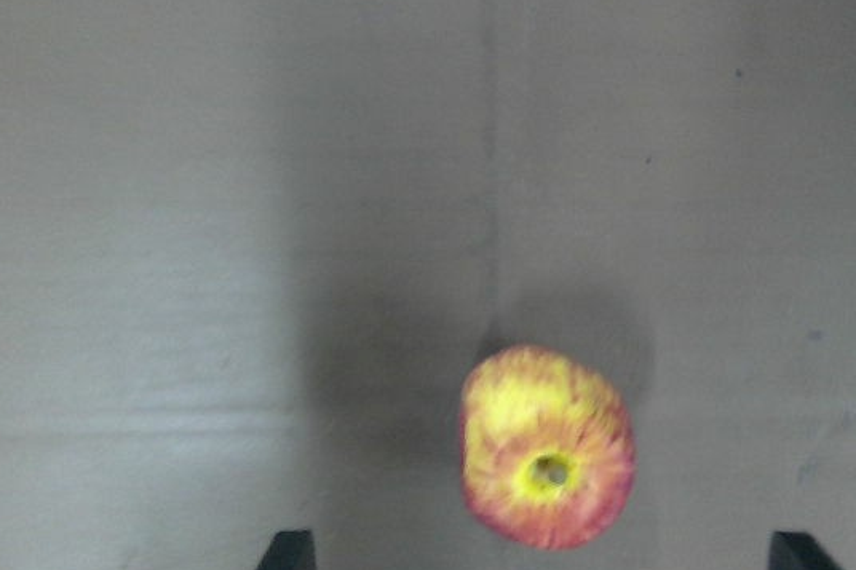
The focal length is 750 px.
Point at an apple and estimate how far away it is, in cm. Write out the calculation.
Pixel: (546, 438)
Endpoints: (547, 348), (547, 548)
Size in pixels = 548 - 348 = 200 px
True size ≈ 5.9 cm
Depth = focal length * true size / size in pixels = 750 * 5.9 / 200 = 22.1 cm
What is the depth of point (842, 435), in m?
0.27
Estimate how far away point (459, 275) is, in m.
0.25
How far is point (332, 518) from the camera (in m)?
0.27
